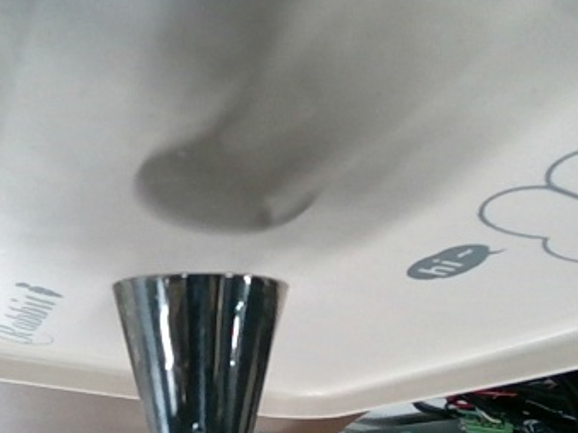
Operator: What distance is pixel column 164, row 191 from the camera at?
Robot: 15.3 cm
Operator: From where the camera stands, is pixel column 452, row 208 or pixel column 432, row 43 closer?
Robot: Pixel column 432, row 43
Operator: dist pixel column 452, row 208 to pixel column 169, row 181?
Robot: 6.6 cm
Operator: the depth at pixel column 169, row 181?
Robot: 14.9 cm
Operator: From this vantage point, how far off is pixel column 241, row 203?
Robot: 15.7 cm
